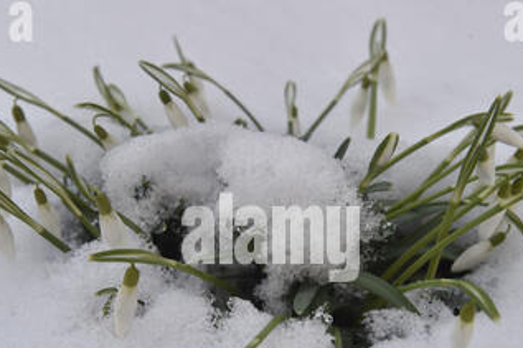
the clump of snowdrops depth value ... 352 millimeters
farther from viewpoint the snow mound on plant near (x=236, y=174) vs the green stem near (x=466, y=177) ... the snow mound on plant
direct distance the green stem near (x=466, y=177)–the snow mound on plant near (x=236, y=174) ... 81 millimeters
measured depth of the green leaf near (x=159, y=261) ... 304 millimeters
